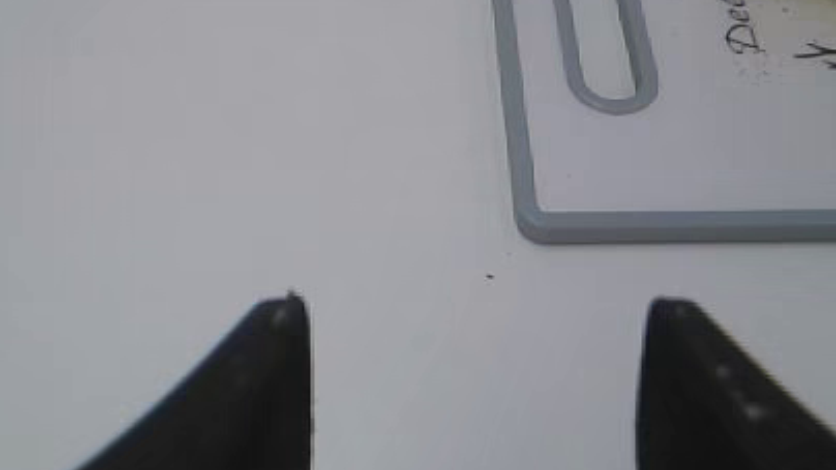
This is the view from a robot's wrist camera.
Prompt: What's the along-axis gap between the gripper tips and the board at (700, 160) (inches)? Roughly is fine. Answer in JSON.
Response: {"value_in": 11}

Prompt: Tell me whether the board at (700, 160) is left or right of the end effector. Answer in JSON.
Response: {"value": "right"}

